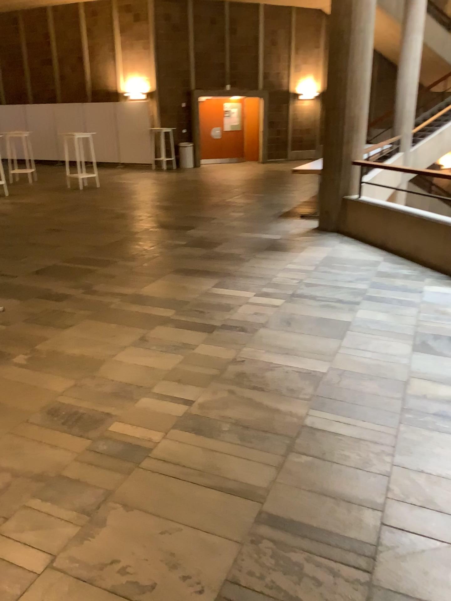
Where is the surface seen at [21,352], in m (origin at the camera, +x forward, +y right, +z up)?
(3.39, -1.40, -0.36)

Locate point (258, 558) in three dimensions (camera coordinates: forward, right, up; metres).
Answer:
(1.76, 0.11, -0.92)

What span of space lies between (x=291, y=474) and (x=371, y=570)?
542 millimetres

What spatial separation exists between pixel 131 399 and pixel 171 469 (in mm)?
665

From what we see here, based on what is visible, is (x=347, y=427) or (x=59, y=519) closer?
(x=59, y=519)

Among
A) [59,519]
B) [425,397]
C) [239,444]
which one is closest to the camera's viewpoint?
[59,519]

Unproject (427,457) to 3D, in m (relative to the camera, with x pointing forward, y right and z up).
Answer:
(2.30, 0.93, -0.73)

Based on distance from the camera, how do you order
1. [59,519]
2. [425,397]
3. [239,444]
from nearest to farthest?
[59,519], [239,444], [425,397]

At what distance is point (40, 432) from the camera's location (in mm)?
2502

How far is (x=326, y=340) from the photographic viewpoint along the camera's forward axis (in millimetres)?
3455

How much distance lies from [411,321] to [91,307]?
2.55 m

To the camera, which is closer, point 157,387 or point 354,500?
point 354,500

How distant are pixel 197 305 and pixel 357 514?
243cm

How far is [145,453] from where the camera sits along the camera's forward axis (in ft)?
7.66

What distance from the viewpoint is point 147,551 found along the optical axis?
180 centimetres

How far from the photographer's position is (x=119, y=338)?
356cm

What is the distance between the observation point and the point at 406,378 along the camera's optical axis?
9.75 ft

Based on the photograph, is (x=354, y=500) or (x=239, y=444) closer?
(x=354, y=500)

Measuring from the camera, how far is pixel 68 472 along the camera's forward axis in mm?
2219

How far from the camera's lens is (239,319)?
12.6 feet

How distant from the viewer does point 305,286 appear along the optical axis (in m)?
4.53

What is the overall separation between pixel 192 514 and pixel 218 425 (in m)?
0.62

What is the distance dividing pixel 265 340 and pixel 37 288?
94.0 inches
